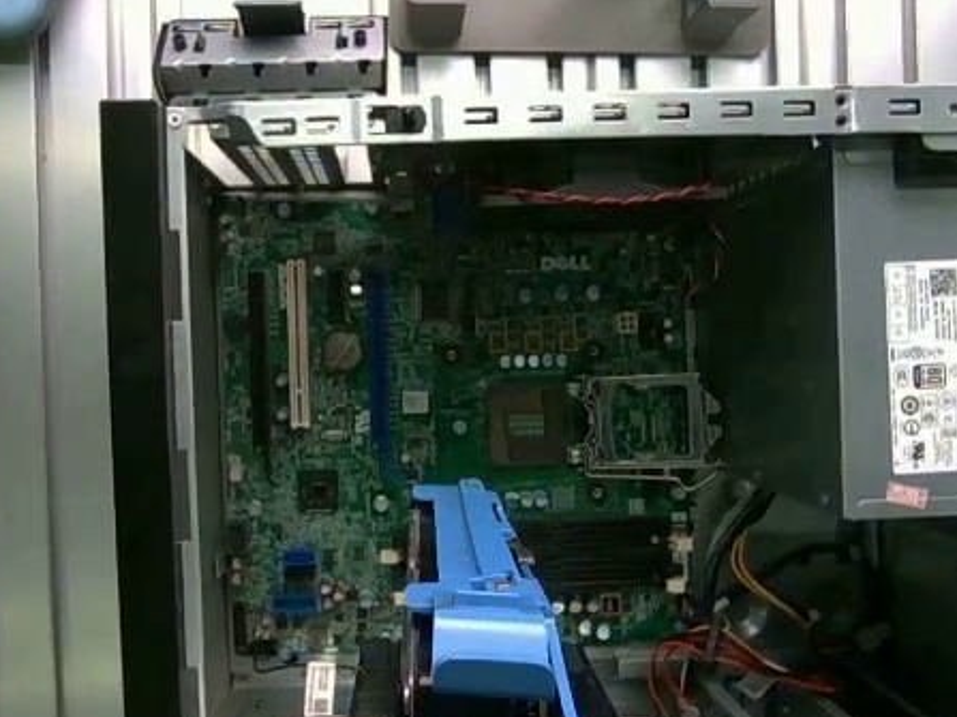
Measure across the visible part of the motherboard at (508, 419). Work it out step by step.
Real size ≈ 24.7 cm
Edges: (224, 427), (703, 415)
Apparent size = √((703 − 224)² + (427 − 415)²) = 479 px
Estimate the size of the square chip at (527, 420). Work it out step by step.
Real size ≈ 4.2 cm
Edges: (527, 384), (527, 465)
Apparent size = 465 − 384 = 81 px
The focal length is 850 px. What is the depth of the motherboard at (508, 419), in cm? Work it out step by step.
Distance from the camera = focal length × real size ÷ apparent size = 850 × 24.7 ÷ 479 = 43.8 cm
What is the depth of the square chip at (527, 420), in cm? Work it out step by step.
Distance from the camera = focal length × real size ÷ apparent size = 850 × 4.2 ÷ 81 = 44.1 cm
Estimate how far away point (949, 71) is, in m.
0.47
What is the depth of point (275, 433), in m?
0.44
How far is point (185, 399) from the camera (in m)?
0.29
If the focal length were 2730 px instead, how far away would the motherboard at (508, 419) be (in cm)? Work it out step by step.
Distance from the camera = focal length × real size ÷ apparent size = 2730 × 24.7 ÷ 479 = 140.8 cm
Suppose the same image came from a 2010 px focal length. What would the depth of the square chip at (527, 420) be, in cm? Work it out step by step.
Distance from the camera = focal length × real size ÷ apparent size = 2010 × 4.2 ÷ 81 = 104.2 cm
